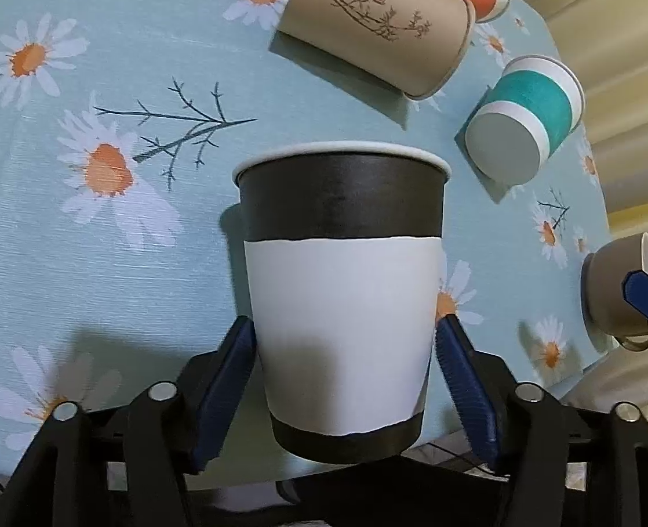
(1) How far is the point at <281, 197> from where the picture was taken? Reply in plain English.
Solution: It's roughly 92 mm from the lens.
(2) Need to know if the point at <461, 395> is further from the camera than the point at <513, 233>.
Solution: nope
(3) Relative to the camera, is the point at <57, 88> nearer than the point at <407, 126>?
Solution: yep
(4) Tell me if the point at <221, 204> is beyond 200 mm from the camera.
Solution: nope
